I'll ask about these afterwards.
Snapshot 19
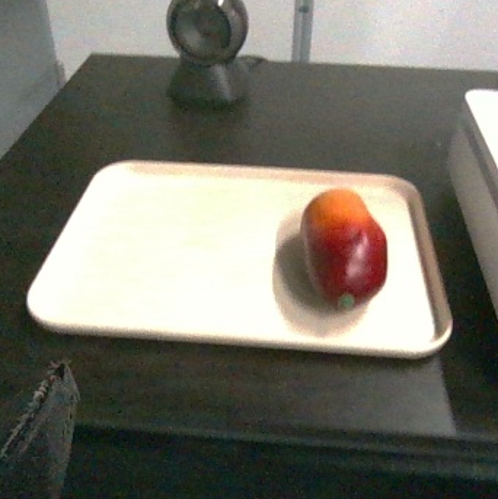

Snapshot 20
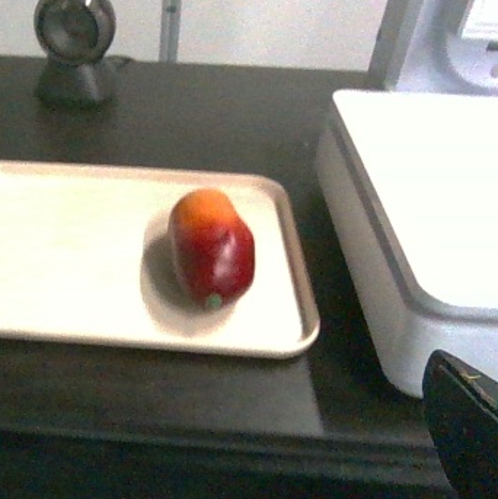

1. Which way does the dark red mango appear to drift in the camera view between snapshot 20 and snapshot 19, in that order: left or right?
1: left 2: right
2
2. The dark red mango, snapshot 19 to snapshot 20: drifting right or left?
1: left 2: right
1
